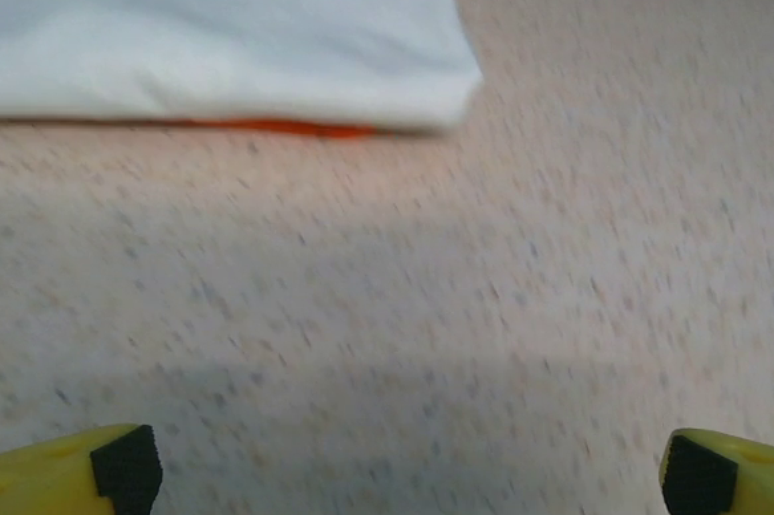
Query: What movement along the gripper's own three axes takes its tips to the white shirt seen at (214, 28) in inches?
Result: Left: 3.0 in, up: 2.5 in, forward: 6.0 in.
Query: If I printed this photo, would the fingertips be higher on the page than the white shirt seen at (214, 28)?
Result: No.
